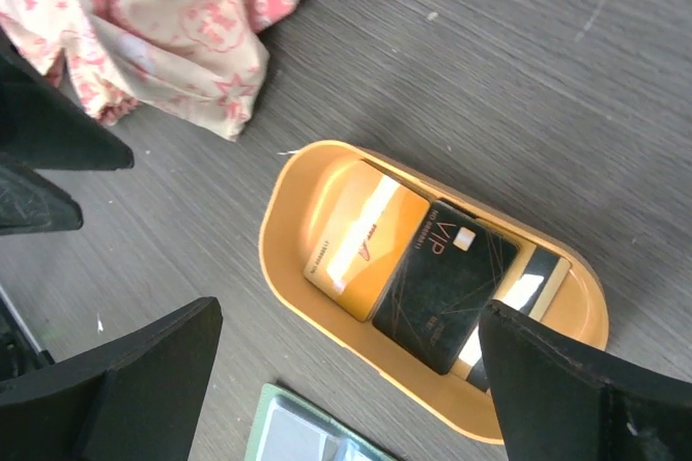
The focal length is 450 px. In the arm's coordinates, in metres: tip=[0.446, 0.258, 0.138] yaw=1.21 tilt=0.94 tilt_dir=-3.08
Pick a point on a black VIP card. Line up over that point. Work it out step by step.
Black VIP card: pixel (459, 256)
Going straight down, the gripper lands at: (449, 279)
Gap right in the image: about 0.005 m
Gap up in the image: about 0.013 m
Image right, in the arm's axes = (cos(yaw), sin(yaw)) = (cos(1.21), sin(1.21)) = (0.353, 0.936)
Image up, in the arm's axes = (-sin(yaw), cos(yaw)) = (-0.936, 0.353)
Move = gap right * image right + gap up * image up = 0.005 * (0.353, 0.936) + 0.013 * (-0.936, 0.353) = (-0.010, 0.009) m
New position = tip + move = (0.446, 0.258) + (-0.010, 0.009) = (0.436, 0.267) m
Length of the move = sqrt((-0.010)^2 + 0.009^2) = 0.013 m
Lined up to begin with (within 0.02 m)? 0.013 < 0.02, so yes
